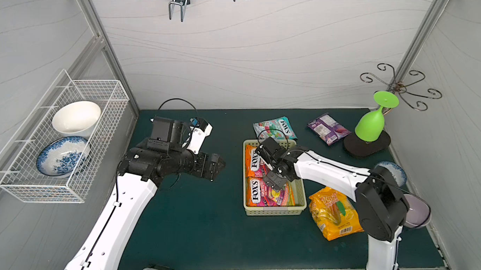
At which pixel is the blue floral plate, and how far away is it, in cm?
(61, 157), 66.1 cm
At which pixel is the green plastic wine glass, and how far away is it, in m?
(370, 127), 0.873 m
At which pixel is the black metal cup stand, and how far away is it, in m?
(386, 74), 0.922 m
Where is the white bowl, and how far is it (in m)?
(76, 117), 0.777 m
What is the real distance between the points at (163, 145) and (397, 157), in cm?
102.5
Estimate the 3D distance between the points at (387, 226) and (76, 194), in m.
0.66
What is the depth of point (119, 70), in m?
1.06
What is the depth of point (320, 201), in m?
0.90
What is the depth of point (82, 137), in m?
0.66
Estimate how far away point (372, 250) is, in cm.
59.9
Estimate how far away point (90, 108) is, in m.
0.71
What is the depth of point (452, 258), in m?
0.86
